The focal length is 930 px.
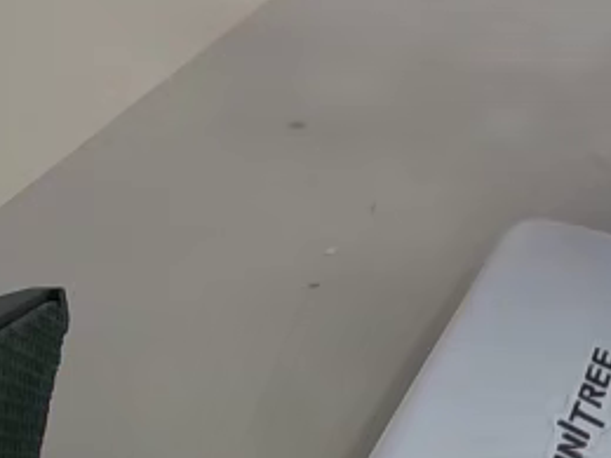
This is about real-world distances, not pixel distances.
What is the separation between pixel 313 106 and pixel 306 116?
0.039 ft

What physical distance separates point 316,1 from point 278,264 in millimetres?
292

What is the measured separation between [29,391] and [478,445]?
0.146 meters

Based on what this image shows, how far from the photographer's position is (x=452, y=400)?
0.229m

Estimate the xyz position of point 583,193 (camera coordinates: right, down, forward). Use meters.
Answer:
(0.109, -0.014, 0.363)

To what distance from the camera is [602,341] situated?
248mm

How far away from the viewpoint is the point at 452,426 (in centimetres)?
22.1

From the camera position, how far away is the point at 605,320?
25.6 centimetres

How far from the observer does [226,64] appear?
0.482m

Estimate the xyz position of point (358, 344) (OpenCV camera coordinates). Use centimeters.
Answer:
(1.6, 3.6, 28.3)

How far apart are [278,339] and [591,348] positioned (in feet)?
0.307

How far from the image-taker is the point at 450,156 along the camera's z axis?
390mm

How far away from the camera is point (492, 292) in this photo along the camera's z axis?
26.7 centimetres

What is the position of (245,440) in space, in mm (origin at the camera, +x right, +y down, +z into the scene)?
(-16, 58, 249)

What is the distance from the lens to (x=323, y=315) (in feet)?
0.970

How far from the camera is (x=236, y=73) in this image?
472 mm
